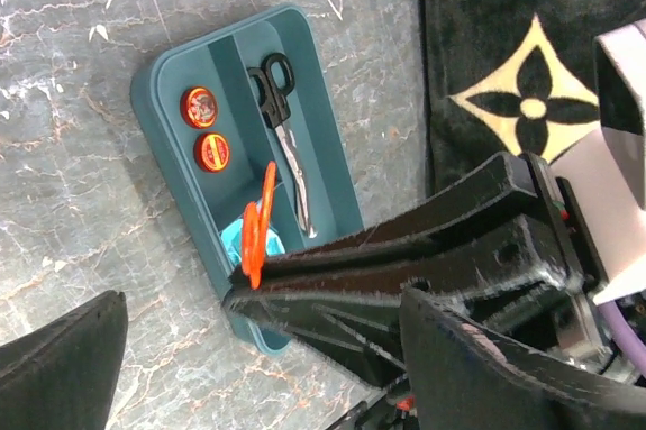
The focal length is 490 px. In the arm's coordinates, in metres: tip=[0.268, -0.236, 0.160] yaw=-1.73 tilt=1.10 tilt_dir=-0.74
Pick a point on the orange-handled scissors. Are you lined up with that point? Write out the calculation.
Orange-handled scissors: at (254, 267)
Spot straight below the gripper: (48, 267)
Offset right in the picture: about 0.032 m
Offset up in the picture: about 0.005 m
Picture right, in the arm's axes = (cos(yaw), sin(yaw)) = (cos(-1.73), sin(-1.73)) = (-0.159, -0.987)
Picture up, in the arm's axes = (-sin(yaw), cos(yaw)) = (0.987, -0.159)
Move = offset right * picture right + offset up * picture up = 0.032 * (-0.159, -0.987) + 0.005 * (0.987, -0.159) = (0.000, -0.032) m
Goal = tip + move = (0.268, -0.236) + (0.000, -0.032) = (0.268, -0.268) m
Length of the move = sqrt(0.000^2 + (-0.032)^2) = 0.032 m
Lined up (within 0.02 m)? 0.032 >= 0.02, so no
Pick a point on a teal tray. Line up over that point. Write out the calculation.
Teal tray: at (208, 63)
Spot straight below the gripper: (48, 267)
Offset right in the picture: about 0.104 m
Offset up in the picture: about 0.127 m
Picture right, in the arm's axes = (cos(yaw), sin(yaw)) = (cos(-1.73), sin(-1.73)) = (-0.159, -0.987)
Picture up, in the arm's axes = (-sin(yaw), cos(yaw)) = (0.987, -0.159)
Move = offset right * picture right + offset up * picture up = 0.104 * (-0.159, -0.987) + 0.127 * (0.987, -0.159) = (0.109, -0.123) m
Goal = tip + move = (0.268, -0.236) + (0.109, -0.123) = (0.377, -0.359) m
Length of the move = sqrt(0.109^2 + (-0.123)^2) = 0.164 m
Already lined up (within 0.02 m)? 0.164 >= 0.02, so no
